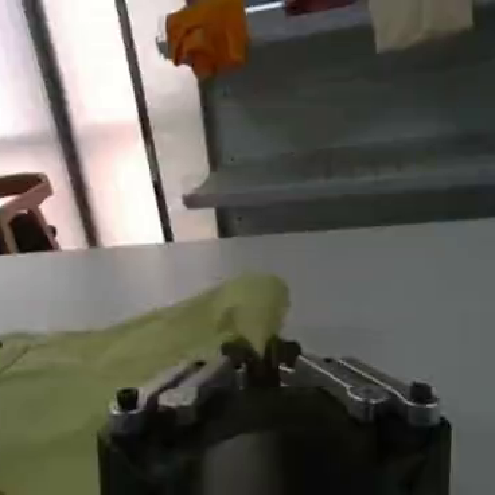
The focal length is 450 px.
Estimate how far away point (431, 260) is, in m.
0.424
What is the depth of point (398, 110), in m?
1.293
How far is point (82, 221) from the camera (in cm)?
192.0
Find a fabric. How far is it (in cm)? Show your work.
Position in the image: (409, 20)
Edge pixels: (373, 26), (471, 26)
Size in the image = 471 - 373 = 98 px
Actual size ≈ 19.1 cm
Distance = focal length * actual size / size in the image = 450 * 19.1 / 98 = 87.7 cm
